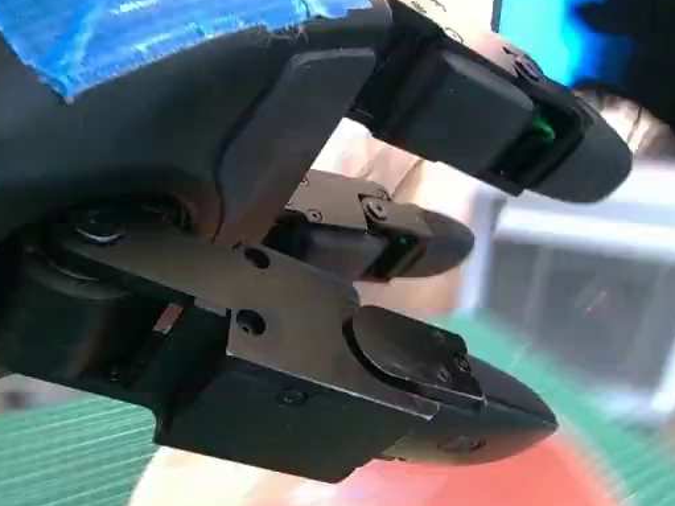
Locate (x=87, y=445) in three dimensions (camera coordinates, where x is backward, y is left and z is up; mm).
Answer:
(-369, 177, -137)

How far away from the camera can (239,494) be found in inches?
9.12

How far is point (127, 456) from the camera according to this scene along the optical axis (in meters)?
0.36

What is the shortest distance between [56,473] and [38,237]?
358 millimetres

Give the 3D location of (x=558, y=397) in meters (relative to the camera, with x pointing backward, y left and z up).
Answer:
(-0.426, -0.187, -0.122)

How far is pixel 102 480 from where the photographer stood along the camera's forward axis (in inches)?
13.37

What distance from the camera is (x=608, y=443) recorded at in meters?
0.38

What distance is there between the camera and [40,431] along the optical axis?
382 mm

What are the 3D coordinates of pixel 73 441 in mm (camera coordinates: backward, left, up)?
(-372, 189, -135)

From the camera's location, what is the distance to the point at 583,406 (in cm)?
41.4

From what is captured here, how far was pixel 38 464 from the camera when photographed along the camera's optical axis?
13.87 inches

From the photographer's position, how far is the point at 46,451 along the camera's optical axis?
364mm

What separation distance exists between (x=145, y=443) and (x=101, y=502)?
5.4 cm

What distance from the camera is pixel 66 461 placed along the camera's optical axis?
0.35 metres
